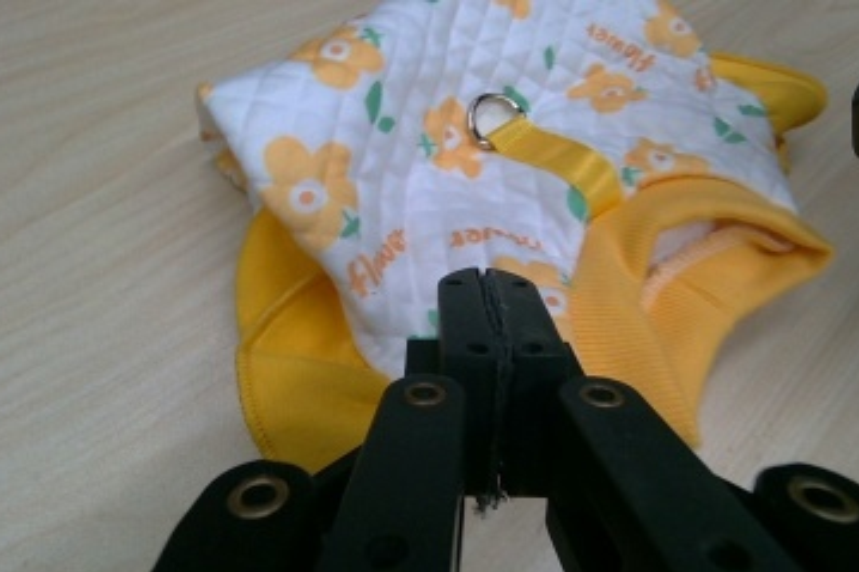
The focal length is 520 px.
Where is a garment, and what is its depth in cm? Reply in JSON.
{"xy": [654, 250], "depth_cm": 16.0}
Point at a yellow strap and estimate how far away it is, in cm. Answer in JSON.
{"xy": [527, 144], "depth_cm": 18.1}
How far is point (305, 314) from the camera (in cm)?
13.9
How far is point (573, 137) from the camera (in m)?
0.182
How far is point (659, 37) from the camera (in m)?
0.210
